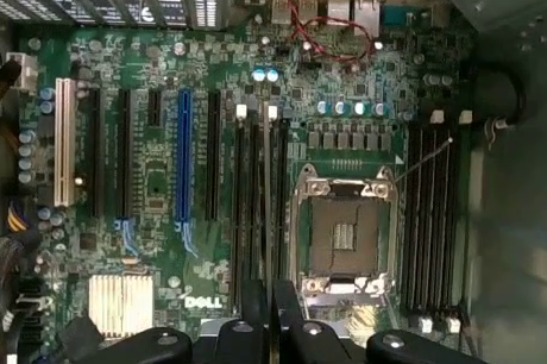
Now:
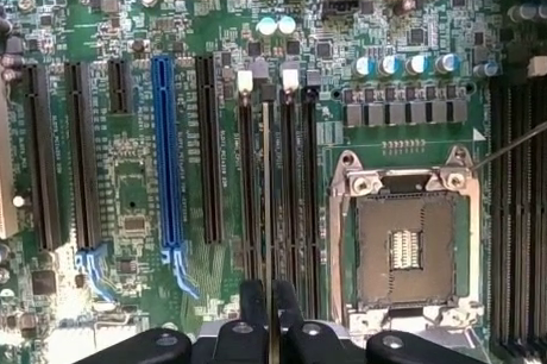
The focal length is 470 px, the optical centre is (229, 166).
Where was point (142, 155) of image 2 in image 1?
[165, 156]
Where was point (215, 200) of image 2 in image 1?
[215, 191]
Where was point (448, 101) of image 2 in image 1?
[379, 135]
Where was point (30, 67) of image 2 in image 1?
[95, 90]
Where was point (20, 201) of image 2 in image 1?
[80, 181]
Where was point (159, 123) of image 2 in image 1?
[181, 135]
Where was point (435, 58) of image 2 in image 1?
[372, 105]
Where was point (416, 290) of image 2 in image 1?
[350, 265]
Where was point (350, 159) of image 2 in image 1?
[309, 170]
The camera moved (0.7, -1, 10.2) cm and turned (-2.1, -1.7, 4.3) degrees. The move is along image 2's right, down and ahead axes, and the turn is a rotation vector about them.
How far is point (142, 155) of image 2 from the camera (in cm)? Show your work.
In image 1: (165, 156)
Lens distortion: small
With the camera's turn undone = (165, 156) rotated by (2.1, 1.7, -4.3) degrees = (178, 143)
Shift in x = 178 - 142 = 36 px
Pixels from centre = 178 - 229 = -51 px
Depth = (focal length · move right - pixels from centre · move ahead) / shift = (470 · 0.7 - (-51) · 10.2) / 36 = (329 - (-520.2)) / 36 = 849.2 / 36 = 23.6 cm
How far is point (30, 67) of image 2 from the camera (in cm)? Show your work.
In image 1: (95, 90)
Lens distortion: small
With the camera's turn undone = (95, 90) rotated by (2.1, 1.7, -4.3) degrees = (103, 83)
Shift in x = 103 - 30 = 73 px
Pixels from centre = 103 - 229 = -126 px
Depth = (focal length · move right - pixels from centre · move ahead) / shift = (470 · 0.7 - (-126) · 10.2) / 73 = (329 - (-1285.2)) / 73 = 1614.2 / 73 = 22.1 cm
